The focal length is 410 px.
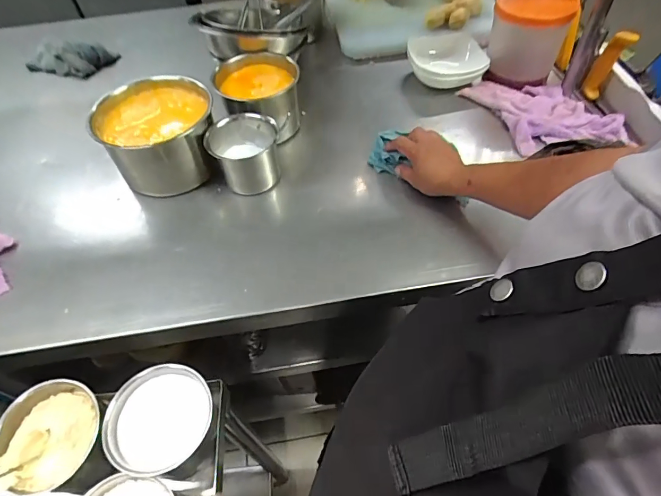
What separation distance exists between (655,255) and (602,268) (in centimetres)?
2.1

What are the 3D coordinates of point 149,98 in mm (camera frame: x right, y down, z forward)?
(-316, -261, 715)

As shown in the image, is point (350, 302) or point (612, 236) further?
point (350, 302)

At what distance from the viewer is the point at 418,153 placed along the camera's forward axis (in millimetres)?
643

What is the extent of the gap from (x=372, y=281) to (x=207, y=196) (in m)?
0.333

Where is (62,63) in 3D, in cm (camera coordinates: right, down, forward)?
(-62.7, -43.1, 95.9)

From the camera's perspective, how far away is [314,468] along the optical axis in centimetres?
122.0

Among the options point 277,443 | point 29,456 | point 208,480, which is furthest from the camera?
point 277,443

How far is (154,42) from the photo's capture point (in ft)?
3.141

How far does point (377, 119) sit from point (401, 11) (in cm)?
62.9

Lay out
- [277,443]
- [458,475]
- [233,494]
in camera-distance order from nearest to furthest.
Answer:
1. [458,475]
2. [233,494]
3. [277,443]

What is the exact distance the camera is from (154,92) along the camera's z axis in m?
0.722

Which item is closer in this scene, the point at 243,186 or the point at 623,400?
the point at 623,400

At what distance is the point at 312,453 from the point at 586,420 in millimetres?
1241

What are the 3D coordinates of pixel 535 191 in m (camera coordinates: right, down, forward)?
(0.246, -0.068, 0.490)

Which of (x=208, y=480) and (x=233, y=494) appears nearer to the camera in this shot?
(x=208, y=480)

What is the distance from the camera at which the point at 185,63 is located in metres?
0.882

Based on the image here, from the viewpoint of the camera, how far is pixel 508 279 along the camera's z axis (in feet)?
0.808

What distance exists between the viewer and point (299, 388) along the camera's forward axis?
108.7cm

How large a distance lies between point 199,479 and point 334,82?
86.5cm

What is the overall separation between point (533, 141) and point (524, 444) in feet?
2.388

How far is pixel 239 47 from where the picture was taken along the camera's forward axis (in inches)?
31.32

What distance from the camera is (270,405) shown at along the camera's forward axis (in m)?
1.099
